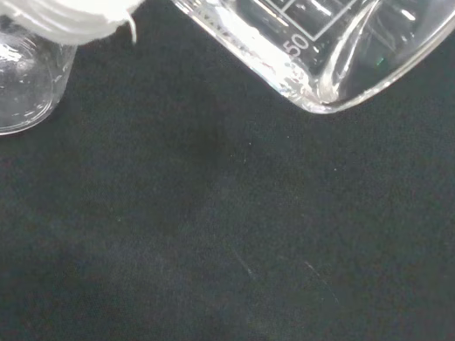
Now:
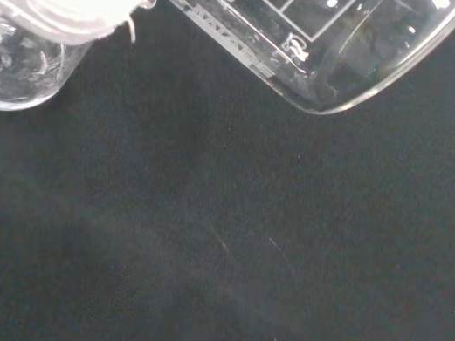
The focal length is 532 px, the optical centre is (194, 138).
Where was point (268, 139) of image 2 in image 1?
[296, 151]
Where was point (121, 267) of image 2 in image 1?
[127, 299]
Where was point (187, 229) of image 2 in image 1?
[204, 254]
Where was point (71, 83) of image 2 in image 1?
[67, 103]
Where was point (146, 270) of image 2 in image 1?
[156, 302]
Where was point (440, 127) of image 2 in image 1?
out of view
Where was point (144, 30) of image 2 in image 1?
[148, 46]
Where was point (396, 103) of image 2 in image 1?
[449, 106]
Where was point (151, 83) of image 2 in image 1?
[157, 99]
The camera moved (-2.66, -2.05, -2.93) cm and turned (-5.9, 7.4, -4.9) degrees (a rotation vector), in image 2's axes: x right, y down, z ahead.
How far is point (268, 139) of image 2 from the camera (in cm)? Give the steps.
Match in image 1: (296, 151)
Lens distortion: small
Without the rotation = (296, 151) rotated by (5.9, -7.4, 4.9) degrees = (227, 102)
Shift in x = 227 - 268 = -41 px
Pixels from centre = 227 - 194 = 33 px
Depth = (focal length × move right - pixels from centre × move ahead) / shift = (532 × (-2.66) - 33 × (-2.93)) / (-41) = (-1415.12 - (-96.69)) / (-41) = -1318.43 / (-41) = 32.2 cm
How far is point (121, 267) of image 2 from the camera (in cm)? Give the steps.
Match in image 1: (127, 299)
Lens distortion: small
Without the rotation = (127, 299) rotated by (5.9, -7.4, 4.9) degrees = (47, 235)
Shift in x = 47 - 121 = -74 px
Pixels from centre = 47 - 194 = -147 px
Depth = (focal length × move right - pixels from centre × move ahead) / shift = (532 × (-2.66) - (-147) × (-2.93)) / (-74) = (-1415.12 - 430.71) / (-74) = -1845.83 / (-74) = 24.9 cm
